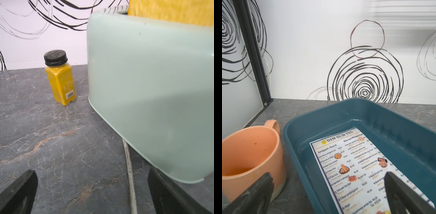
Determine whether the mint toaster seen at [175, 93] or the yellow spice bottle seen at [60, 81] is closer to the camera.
The mint toaster is closer to the camera.
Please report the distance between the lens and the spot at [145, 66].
The camera is 0.121 meters from the spot at [145, 66].
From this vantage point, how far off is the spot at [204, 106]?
0.103 meters from the camera.
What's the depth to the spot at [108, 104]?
0.196 meters from the camera.
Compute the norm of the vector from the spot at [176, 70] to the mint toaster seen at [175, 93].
It's about 0.018 meters.
